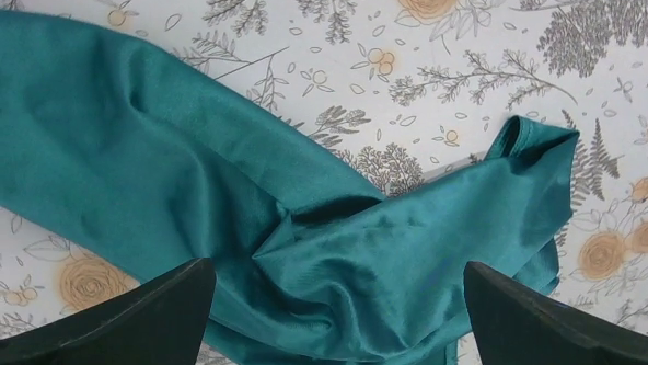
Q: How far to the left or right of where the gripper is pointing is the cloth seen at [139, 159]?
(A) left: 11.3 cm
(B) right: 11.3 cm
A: A
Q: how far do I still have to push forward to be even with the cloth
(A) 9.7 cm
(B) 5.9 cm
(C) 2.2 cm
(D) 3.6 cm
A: A
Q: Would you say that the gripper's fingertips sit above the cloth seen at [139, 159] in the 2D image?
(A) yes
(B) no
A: B
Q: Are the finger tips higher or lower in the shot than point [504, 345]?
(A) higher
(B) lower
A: A
